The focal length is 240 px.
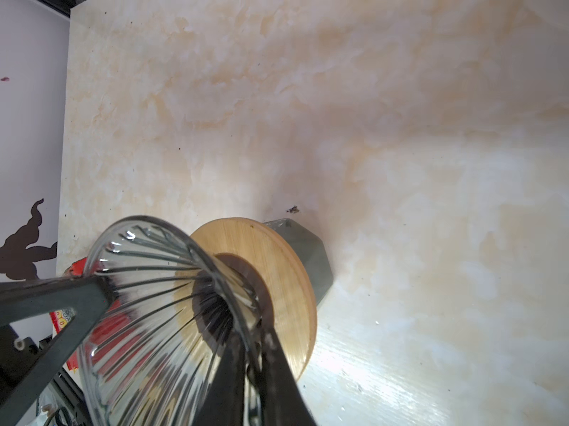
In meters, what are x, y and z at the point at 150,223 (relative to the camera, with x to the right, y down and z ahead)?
(-0.056, 0.004, 0.093)

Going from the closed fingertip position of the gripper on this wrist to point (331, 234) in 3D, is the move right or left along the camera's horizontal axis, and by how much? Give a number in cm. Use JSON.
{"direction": "right", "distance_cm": 5.5}

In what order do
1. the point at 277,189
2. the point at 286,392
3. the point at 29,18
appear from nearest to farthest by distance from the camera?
the point at 286,392 < the point at 277,189 < the point at 29,18

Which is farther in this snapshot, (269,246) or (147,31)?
(147,31)

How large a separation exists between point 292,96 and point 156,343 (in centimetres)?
22.0

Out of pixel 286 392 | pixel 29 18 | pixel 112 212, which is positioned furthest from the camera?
pixel 29 18

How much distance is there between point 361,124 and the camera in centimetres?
21.1

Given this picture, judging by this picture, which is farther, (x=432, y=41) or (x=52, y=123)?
(x=52, y=123)

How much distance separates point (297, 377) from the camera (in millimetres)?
124

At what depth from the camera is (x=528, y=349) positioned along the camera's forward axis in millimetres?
179

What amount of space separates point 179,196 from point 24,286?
212 millimetres

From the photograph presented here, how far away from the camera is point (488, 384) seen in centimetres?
18.8

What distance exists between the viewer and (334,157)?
0.725 feet

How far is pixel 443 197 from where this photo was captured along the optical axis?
0.192m

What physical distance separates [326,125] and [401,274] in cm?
13.2

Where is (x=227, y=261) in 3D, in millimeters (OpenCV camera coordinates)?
(-35, 27, 142)

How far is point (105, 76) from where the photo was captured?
1.205ft

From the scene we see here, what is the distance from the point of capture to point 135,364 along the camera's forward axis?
12.1 centimetres

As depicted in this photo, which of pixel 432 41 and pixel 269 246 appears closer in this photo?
pixel 269 246

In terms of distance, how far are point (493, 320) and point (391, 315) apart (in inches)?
2.37

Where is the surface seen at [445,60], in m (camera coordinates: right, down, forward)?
(0.115, -0.104, 0.187)

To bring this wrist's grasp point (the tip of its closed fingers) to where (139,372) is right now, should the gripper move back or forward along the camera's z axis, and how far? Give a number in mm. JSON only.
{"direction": "forward", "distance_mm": 25}

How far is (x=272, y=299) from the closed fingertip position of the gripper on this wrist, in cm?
3.6

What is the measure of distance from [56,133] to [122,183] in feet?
1.006

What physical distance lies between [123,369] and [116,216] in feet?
1.065

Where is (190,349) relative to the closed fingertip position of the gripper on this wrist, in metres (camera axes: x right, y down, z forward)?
(-0.039, 0.026, 0.037)

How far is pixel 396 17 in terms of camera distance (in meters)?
0.197
